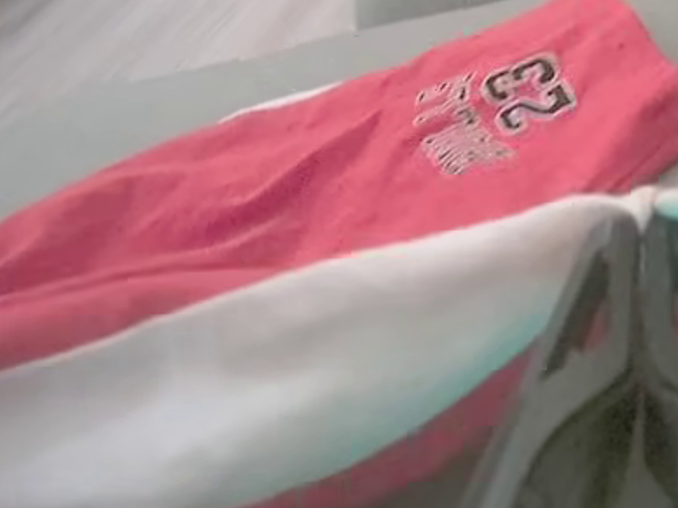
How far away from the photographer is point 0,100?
197.8cm

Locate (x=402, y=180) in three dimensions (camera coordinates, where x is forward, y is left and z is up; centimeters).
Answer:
(34.7, -2.4, 2.8)

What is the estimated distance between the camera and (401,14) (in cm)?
69.7

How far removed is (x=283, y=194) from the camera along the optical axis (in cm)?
36.9

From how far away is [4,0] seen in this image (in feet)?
8.46

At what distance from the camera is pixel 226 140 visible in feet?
1.34

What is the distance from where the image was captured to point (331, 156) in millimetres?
371

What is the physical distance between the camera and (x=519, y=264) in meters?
0.12

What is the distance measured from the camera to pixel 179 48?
1767 mm

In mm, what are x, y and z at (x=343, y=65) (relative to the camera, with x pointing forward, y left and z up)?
(505, -2, 106)

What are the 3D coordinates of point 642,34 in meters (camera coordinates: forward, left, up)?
(0.327, -0.117, 0.088)

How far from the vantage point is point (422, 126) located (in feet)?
1.17
